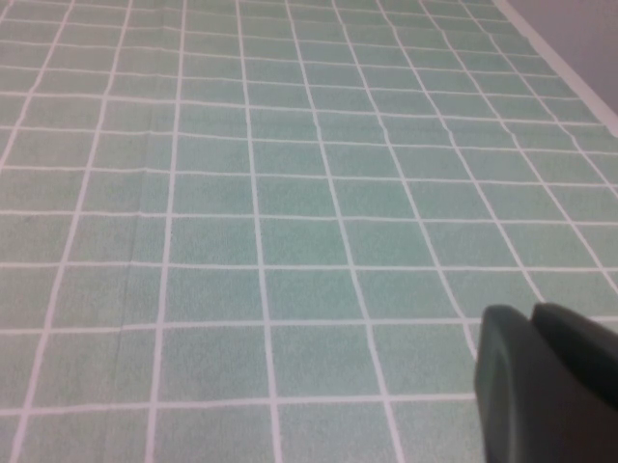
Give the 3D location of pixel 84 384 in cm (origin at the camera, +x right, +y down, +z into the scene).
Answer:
(-9.3, 5.8, 24.6)

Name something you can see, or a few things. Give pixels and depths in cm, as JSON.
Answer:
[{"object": "tabletop", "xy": [291, 174], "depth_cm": 36.9}]

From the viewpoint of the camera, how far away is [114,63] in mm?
443

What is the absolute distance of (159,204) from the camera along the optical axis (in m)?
0.334

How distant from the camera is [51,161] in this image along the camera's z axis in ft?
1.151

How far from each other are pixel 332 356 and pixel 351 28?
1.197 feet

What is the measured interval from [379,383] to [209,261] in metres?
0.108

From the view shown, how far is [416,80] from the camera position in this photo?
48.0 centimetres

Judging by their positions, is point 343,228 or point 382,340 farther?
point 343,228

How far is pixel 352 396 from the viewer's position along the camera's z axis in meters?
0.256

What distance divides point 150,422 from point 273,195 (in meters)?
0.159

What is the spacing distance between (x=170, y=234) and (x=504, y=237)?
0.634ft

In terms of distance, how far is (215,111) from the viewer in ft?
1.350

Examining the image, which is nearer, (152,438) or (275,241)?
(152,438)

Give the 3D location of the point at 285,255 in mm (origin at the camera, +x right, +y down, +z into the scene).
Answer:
(-12, 6, 316)

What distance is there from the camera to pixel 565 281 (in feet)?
1.074

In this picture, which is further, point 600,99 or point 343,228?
point 600,99

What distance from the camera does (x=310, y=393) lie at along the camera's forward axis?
0.256 metres
